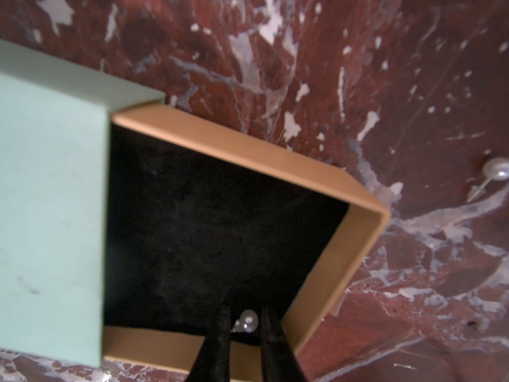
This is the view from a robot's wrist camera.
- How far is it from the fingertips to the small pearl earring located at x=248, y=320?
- 0.3 centimeters
